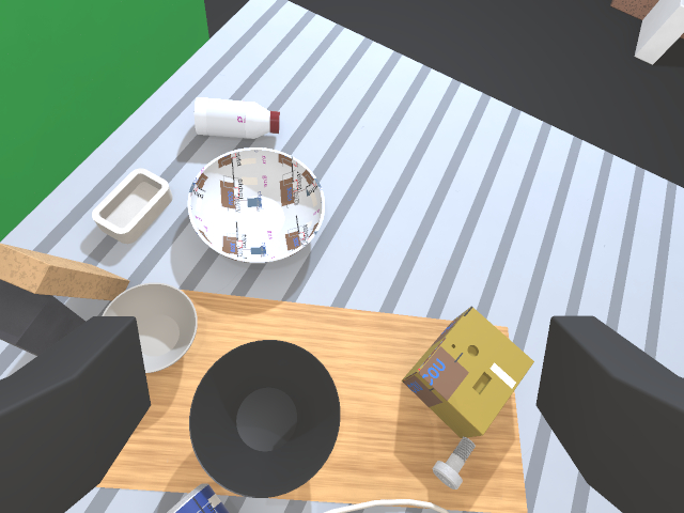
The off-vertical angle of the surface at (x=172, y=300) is 34 degrees.
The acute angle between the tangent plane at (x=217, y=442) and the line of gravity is 35 degrees.
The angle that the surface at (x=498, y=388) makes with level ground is 0 degrees.
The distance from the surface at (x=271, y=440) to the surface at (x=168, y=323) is 0.17 m.
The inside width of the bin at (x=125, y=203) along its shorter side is 0.04 m.
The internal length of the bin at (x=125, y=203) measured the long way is 0.07 m.
